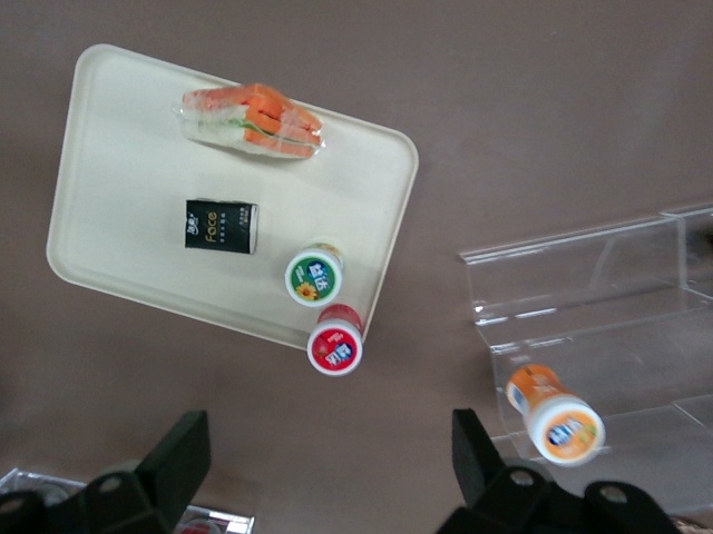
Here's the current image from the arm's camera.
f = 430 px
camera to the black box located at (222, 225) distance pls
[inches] 18.1 in
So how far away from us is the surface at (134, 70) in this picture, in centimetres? 46.2 cm
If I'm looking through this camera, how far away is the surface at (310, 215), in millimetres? 485 mm
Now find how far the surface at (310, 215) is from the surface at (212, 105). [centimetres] 15.1 cm
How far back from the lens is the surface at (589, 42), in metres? 0.449 m
